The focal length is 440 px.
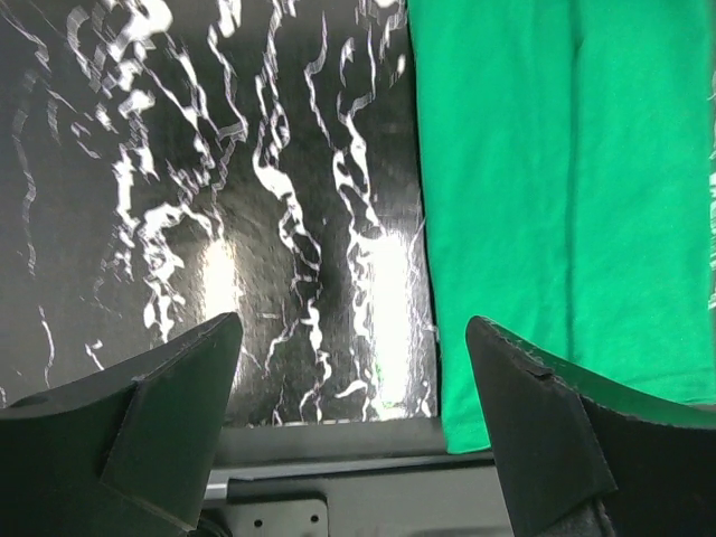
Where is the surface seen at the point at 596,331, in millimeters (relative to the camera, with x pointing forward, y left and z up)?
(334, -183, -46)

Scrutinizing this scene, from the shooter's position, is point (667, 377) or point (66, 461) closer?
point (66, 461)

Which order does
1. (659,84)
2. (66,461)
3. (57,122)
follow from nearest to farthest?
(66,461) < (57,122) < (659,84)

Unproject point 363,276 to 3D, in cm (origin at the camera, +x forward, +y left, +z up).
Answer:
(31.5, -0.2, -0.3)

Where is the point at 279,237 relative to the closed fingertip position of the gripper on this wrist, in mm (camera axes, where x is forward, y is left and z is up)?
(157, 55, 44)

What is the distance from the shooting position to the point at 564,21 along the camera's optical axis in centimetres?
31.3

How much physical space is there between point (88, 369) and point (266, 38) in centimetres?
25.8

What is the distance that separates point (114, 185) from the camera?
0.291 meters

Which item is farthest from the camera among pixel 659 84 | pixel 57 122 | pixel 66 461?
pixel 659 84

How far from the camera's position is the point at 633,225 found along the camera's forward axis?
33.2 centimetres

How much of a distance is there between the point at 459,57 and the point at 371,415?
0.265 meters

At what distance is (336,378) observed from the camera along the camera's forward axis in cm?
31.8

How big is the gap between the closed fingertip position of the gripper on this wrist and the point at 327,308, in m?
0.166

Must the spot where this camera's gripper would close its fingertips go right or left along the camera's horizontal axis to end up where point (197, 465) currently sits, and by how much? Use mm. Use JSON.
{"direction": "left", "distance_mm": 40}

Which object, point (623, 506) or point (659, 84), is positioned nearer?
point (623, 506)

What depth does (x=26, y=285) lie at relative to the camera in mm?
288

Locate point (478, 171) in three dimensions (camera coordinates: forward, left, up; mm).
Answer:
(313, -85, 72)

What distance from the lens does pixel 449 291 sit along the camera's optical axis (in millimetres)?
317

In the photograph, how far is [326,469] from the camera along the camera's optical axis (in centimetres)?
32.6

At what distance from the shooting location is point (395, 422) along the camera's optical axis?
0.329 meters

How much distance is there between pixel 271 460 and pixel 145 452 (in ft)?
0.866

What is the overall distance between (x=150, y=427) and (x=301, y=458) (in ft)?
0.870

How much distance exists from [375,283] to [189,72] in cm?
19.2

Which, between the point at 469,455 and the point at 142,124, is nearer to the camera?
the point at 142,124

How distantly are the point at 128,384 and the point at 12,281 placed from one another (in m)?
0.275

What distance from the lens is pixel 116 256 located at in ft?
0.964

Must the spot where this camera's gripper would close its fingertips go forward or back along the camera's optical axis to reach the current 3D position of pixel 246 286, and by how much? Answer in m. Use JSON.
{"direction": "forward", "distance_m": 0.156}
